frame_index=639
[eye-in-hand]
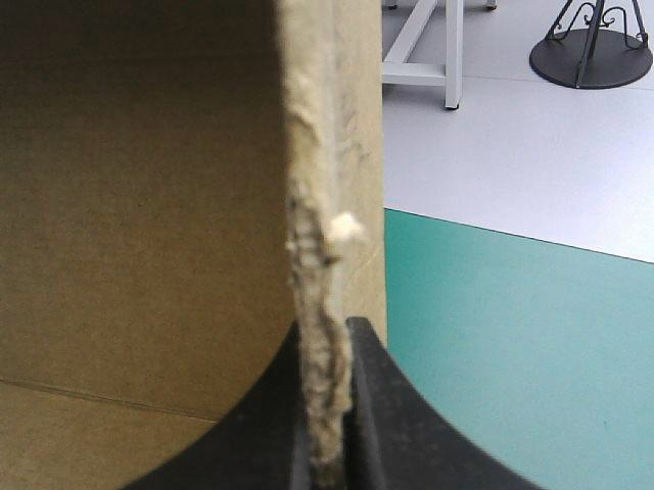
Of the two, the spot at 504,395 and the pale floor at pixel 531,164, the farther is the pale floor at pixel 531,164.
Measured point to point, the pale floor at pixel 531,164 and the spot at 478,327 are 1.53 meters apart.
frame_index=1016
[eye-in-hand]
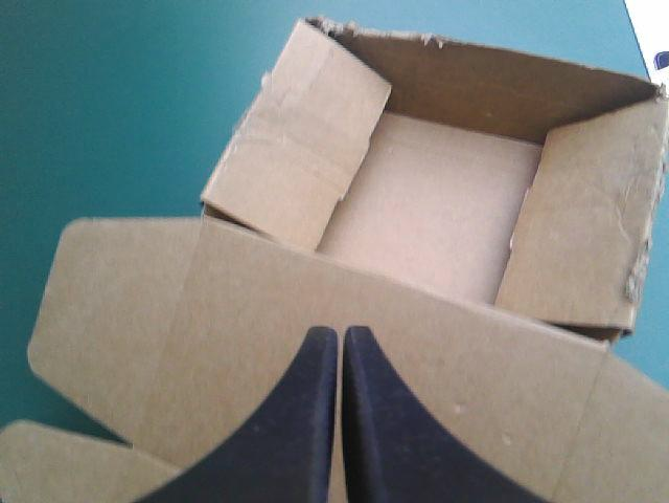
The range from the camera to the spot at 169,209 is 0.46 meters.
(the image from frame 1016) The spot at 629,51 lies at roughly 0.49 meters from the camera.
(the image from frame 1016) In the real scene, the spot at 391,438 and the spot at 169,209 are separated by 0.42 meters, point to point.
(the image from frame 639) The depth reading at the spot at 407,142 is 2.14 meters.
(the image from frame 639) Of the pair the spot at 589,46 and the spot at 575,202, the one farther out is the spot at 589,46.
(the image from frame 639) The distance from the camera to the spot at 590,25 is 2.48 meters.
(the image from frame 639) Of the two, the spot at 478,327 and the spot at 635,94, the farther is the spot at 635,94.
